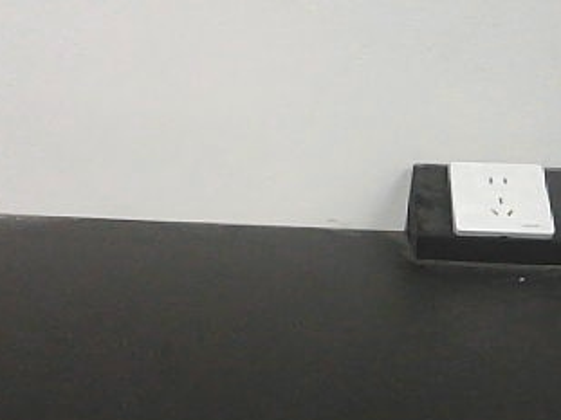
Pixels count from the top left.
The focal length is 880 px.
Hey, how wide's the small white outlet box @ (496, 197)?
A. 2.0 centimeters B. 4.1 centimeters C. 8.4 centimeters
C. 8.4 centimeters
